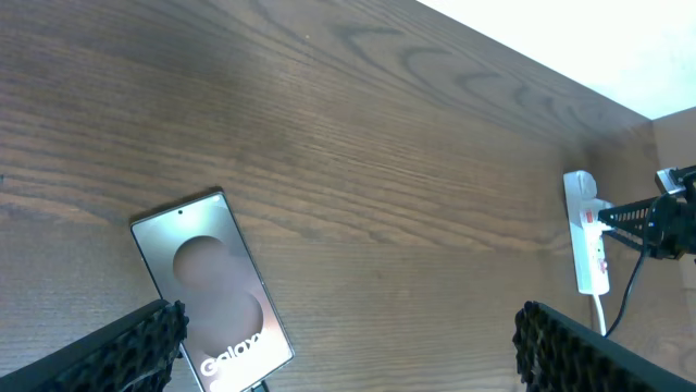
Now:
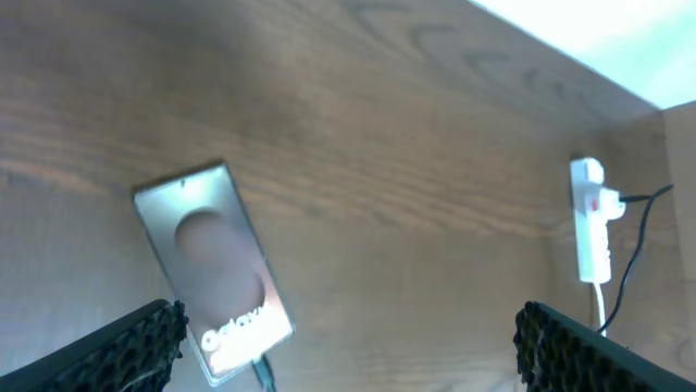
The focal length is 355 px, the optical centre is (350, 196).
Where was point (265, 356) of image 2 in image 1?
[264, 383]
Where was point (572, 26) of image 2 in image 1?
[558, 43]
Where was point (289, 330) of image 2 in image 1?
[288, 355]
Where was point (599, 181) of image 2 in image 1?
[592, 193]
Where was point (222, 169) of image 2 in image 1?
[219, 196]
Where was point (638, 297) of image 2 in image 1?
[639, 307]
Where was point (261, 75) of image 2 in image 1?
[255, 103]
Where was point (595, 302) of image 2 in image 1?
[595, 313]
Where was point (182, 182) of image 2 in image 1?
[179, 210]
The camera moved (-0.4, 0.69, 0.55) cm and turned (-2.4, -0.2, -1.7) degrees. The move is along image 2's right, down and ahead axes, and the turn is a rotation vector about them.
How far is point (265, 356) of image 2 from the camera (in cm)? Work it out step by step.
In image 1: (264, 383)
Lens distortion: small
Corrected for the turn = (264, 383) rotated by (2.4, 0.2, 1.7) degrees = (262, 362)
Shift in y = 362 - 356 = 6 px, too small to triangulate
Estimated depth ≈ 30.9 cm
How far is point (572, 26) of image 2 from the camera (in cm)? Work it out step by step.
In image 1: (558, 43)
Lens distortion: small
Corrected for the turn = (558, 43) rotated by (2.4, 0.2, 1.7) degrees = (568, 31)
Shift in y = 31 - 26 = 5 px, too small to triangulate
Estimated depth ≈ 59.3 cm
